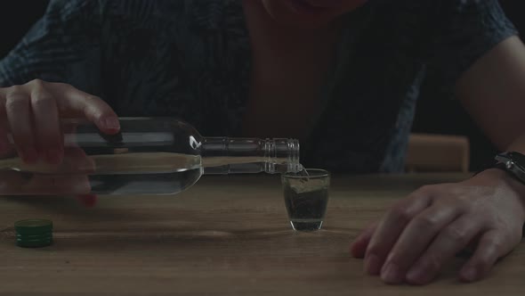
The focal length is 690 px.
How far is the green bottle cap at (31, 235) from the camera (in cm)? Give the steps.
Edge pixels: (15, 233), (52, 233)
Real size ~ 4.4 cm
Apparent size = 52 - 15 = 37 px
Depth = focal length * real size / apparent size = 690 * 4.4 / 37 = 82.1 cm
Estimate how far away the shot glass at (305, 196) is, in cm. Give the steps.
Edge pixels: (305, 168), (305, 231)
Real size ~ 7.9 cm
Apparent size = 231 - 168 = 63 px
Depth = focal length * real size / apparent size = 690 * 7.9 / 63 = 86.5 cm
